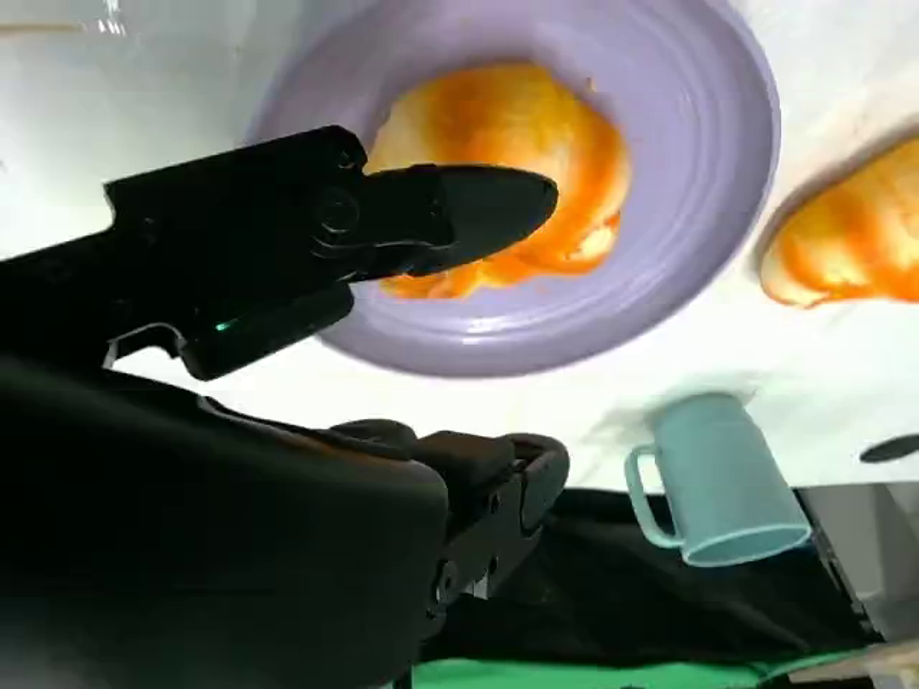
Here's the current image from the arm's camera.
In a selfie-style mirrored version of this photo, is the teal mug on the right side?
No.
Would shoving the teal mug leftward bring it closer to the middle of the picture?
Yes.
